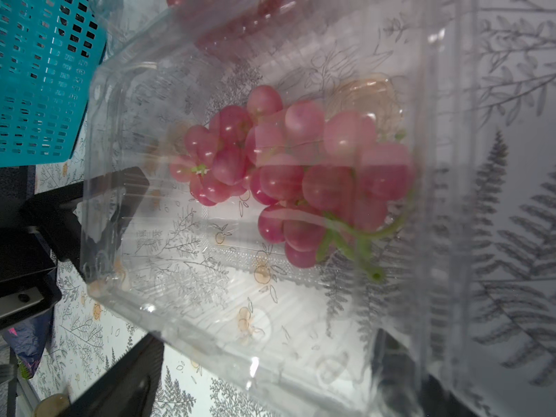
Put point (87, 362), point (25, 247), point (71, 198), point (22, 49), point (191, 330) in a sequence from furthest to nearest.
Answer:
point (87, 362)
point (22, 49)
point (191, 330)
point (71, 198)
point (25, 247)

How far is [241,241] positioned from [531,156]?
14.1 cm

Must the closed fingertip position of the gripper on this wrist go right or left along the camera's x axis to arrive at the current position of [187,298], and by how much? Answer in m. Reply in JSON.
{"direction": "left", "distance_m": 0.068}

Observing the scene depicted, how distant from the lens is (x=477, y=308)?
0.320 ft

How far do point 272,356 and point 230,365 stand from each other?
39 millimetres

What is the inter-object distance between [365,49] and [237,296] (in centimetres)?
15.4

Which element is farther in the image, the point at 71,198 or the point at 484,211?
the point at 71,198

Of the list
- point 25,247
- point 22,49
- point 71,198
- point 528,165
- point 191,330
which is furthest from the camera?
point 22,49

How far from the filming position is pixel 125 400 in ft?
0.23

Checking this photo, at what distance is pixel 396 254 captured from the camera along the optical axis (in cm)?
11.2

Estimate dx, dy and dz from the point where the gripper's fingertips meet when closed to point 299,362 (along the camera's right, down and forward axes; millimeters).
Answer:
(18, 31, 40)

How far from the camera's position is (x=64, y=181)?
34.6 cm

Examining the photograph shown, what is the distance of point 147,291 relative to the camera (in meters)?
0.21

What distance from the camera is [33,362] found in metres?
0.33

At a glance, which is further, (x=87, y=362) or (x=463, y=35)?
(x=87, y=362)

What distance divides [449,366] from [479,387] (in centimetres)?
1.0

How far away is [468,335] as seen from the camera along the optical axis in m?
0.10

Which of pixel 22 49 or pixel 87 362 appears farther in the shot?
pixel 87 362

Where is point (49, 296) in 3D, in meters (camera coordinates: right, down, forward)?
(-0.141, 0.051, 0.134)

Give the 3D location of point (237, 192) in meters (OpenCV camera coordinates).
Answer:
(-0.028, -0.010, 0.158)

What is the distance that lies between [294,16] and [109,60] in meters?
0.26

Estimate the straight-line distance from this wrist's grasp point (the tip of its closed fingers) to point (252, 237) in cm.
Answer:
6.9

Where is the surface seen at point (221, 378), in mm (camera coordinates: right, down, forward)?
(-41, 114, 164)

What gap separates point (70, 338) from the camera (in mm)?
314

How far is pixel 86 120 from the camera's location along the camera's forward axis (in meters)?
0.29

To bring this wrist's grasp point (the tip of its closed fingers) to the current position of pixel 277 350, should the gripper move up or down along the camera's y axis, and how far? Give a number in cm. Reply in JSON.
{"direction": "down", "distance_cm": 2.9}
